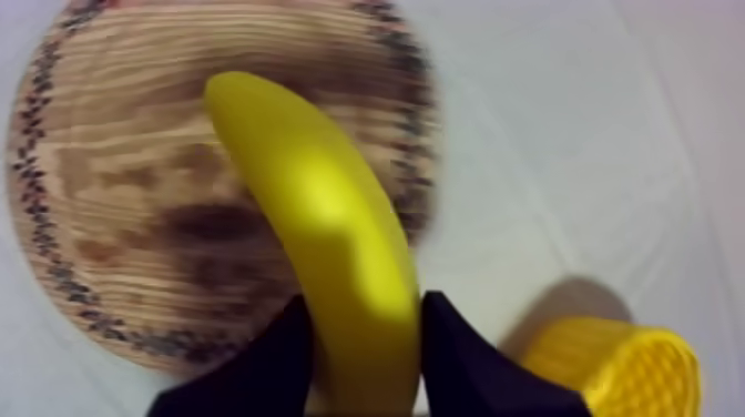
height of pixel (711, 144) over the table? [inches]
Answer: about 0.0 inches
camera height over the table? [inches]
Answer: about 10.9 inches
